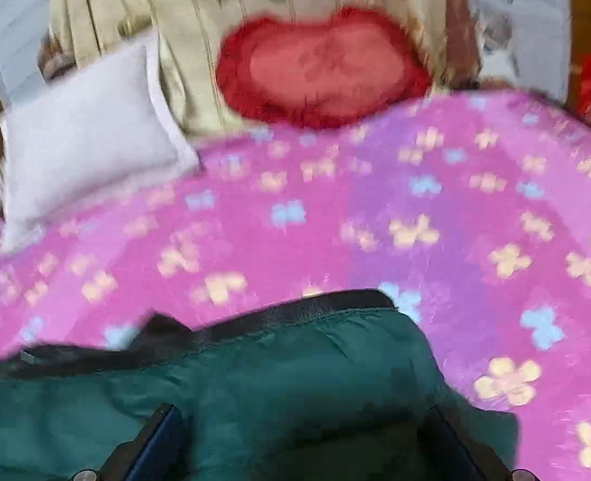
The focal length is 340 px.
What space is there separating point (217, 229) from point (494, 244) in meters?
0.27

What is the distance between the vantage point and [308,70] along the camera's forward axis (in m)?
0.65

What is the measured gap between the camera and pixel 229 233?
13.11 inches

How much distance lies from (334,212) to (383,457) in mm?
261

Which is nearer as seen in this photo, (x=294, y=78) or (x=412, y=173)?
(x=412, y=173)

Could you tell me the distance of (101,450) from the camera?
104 millimetres

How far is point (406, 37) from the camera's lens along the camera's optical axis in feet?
2.19

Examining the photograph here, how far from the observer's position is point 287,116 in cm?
67.2

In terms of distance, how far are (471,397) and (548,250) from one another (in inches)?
7.14

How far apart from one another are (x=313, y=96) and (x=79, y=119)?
0.46 metres

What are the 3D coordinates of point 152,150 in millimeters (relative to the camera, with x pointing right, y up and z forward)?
(-248, 169, 546)

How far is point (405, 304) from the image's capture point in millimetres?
225

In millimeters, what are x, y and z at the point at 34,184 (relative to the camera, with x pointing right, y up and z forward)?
(-482, 139, 489)

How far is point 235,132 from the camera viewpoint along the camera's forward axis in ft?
2.28

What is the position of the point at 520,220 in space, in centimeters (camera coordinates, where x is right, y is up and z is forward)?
(22.7, 3.4, 28.9)

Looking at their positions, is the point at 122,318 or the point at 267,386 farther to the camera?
the point at 122,318

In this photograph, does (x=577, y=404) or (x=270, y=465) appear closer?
(x=270, y=465)

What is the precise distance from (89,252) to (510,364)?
45.0 centimetres

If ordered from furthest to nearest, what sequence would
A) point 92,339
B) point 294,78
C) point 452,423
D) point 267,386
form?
point 294,78
point 92,339
point 267,386
point 452,423

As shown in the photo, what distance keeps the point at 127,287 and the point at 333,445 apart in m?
0.27

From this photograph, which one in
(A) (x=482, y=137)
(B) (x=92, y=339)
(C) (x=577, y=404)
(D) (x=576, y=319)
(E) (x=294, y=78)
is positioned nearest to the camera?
(C) (x=577, y=404)

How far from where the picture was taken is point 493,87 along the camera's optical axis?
2.067 feet

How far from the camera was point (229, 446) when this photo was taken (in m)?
0.10
